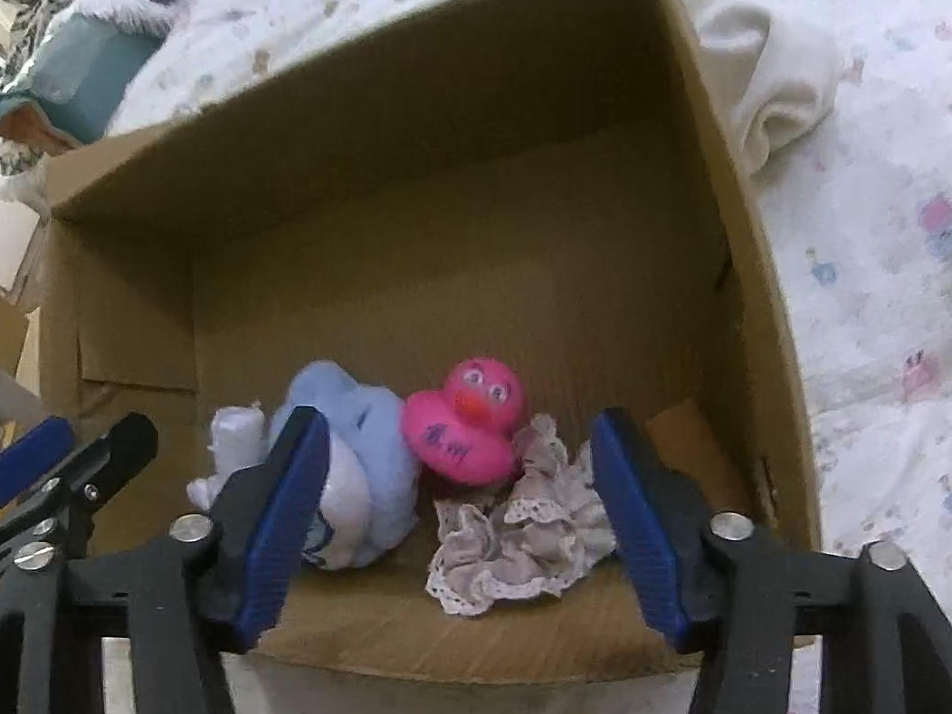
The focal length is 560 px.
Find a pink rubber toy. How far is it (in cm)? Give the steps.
Location: (460, 425)
Edges: (454, 480), (470, 359)
Size in the image = sqrt((470 - 454)**2 + (480 - 359)**2) = 122 px
Real size ~ 4.3 cm
Distance = focal length * real size / size in the image = 560 * 4.3 / 122 = 19.7 cm
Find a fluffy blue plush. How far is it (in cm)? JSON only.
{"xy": [359, 413], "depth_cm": 20.7}
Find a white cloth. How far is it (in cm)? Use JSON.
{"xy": [536, 544], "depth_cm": 16.5}
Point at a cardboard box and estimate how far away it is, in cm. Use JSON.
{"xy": [510, 172], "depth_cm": 24.1}
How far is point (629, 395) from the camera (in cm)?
20.4
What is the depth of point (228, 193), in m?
0.24
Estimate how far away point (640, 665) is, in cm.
10.1
